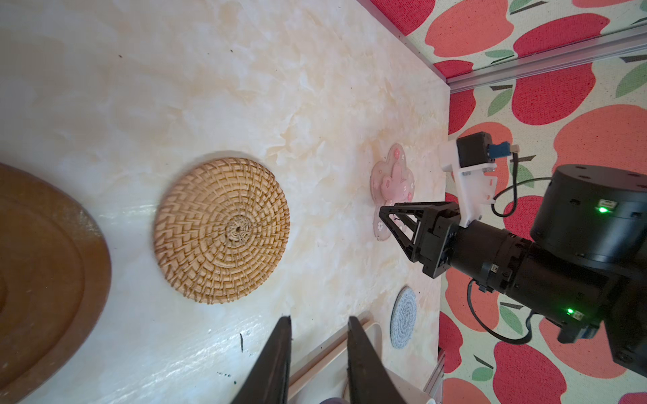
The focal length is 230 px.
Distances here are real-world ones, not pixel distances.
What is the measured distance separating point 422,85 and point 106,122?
0.49 meters

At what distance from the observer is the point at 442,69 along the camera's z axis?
0.56 metres

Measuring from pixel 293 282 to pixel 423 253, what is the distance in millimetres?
145

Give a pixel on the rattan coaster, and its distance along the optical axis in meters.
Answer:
(222, 231), 0.175 meters

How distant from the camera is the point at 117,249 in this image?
134mm

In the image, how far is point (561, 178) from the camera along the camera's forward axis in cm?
17.5

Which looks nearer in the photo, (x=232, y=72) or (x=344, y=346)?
(x=232, y=72)

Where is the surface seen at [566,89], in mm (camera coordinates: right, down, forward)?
(533, -217, 485)

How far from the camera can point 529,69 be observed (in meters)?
0.51

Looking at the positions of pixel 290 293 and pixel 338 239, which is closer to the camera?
pixel 290 293

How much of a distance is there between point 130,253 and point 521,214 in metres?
0.73

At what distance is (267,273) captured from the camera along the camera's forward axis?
20.6 centimetres

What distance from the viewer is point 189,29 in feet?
0.51

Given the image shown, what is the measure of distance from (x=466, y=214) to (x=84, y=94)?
1.030 ft

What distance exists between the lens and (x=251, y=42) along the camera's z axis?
18.7 cm

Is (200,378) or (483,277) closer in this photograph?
(200,378)

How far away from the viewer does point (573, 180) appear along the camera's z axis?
167mm

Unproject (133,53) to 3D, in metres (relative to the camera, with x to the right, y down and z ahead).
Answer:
(-0.110, -0.080, 0.134)
